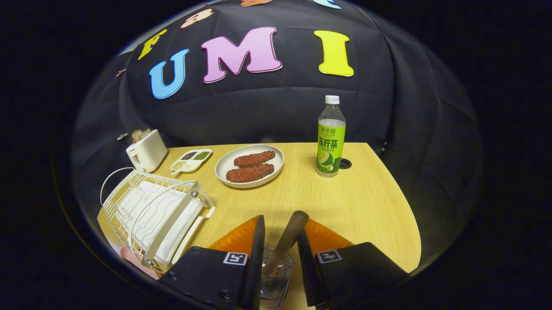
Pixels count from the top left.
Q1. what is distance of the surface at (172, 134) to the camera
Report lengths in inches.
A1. Roughly 24.2 inches.

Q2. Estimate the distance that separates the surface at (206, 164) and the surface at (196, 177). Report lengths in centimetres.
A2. Roughly 7.3 centimetres.

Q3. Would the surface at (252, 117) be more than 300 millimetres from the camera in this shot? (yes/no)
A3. Yes.

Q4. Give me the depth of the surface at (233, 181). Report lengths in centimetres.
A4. Roughly 33.6 centimetres.

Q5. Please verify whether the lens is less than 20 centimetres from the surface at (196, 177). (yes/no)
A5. No.

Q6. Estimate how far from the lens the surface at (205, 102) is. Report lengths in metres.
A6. Roughly 0.513 metres.

